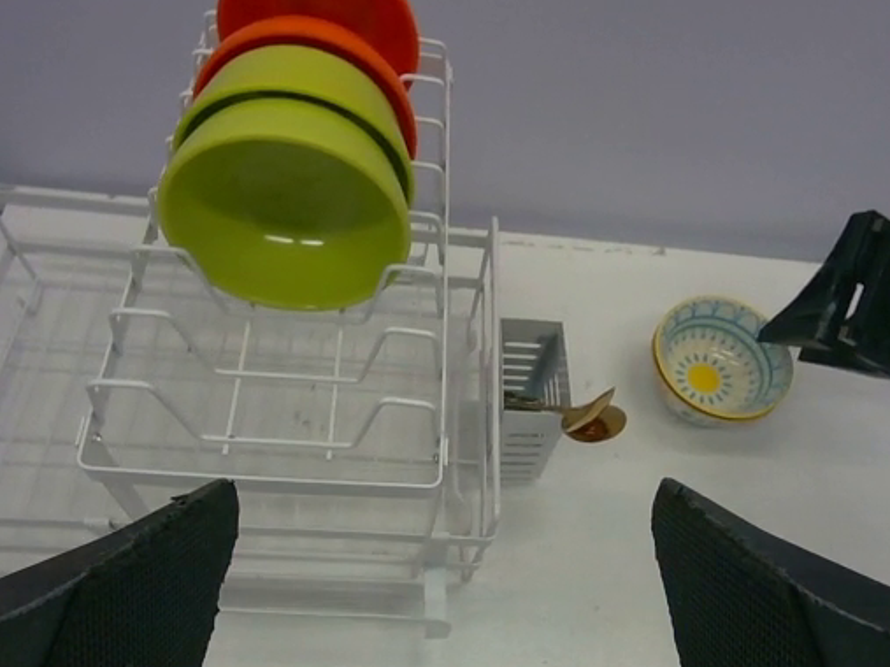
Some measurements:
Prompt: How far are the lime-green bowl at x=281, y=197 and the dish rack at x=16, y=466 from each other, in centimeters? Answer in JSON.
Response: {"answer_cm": 34.9}

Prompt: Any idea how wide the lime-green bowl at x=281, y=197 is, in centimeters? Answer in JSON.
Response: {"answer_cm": 10.5}

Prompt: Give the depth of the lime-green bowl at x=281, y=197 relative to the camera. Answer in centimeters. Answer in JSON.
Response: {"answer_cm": 33.3}

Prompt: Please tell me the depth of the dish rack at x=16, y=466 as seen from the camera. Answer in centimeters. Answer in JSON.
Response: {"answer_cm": 51.9}

